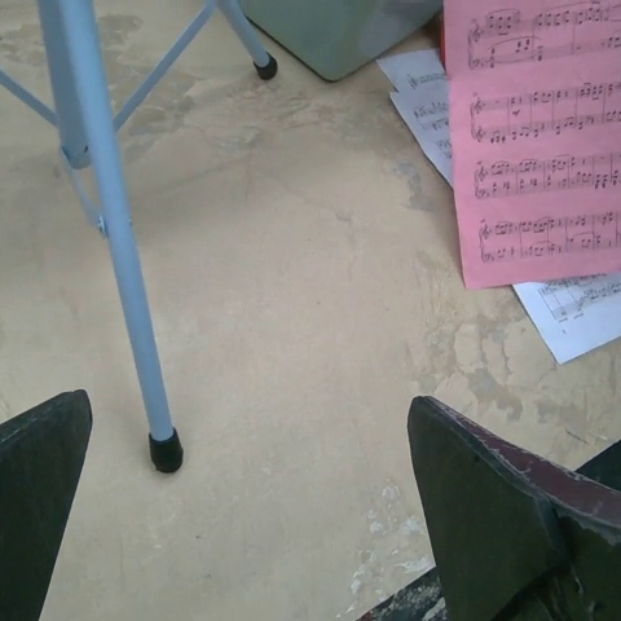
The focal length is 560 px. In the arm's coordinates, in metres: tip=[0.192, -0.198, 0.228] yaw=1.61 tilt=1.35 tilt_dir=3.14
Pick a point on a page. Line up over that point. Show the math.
Page: pixel (602, 84)
Where the gripper would land: (185, 525)
Gap right in the image ~ 0.279 m
Gap up in the image ~ 0.309 m
Image right, in the arm's axes = (cos(yaw), sin(yaw)) = (cos(1.61), sin(1.61)) = (-0.039, 0.999)
Image up, in the arm's axes = (-sin(yaw), cos(yaw)) = (-0.999, -0.039)
Move = gap right * image right + gap up * image up = 0.279 * (-0.039, 0.999) + 0.309 * (-0.999, -0.039) = (-0.320, 0.267) m
Goal = tip + move = (0.192, -0.198) + (-0.320, 0.267) = (-0.128, 0.069) m
Length of the move = sqrt((-0.320)**2 + 0.267**2) = 0.417 m
Already lined up (within 0.02 m)? 0.417 >= 0.02, so no
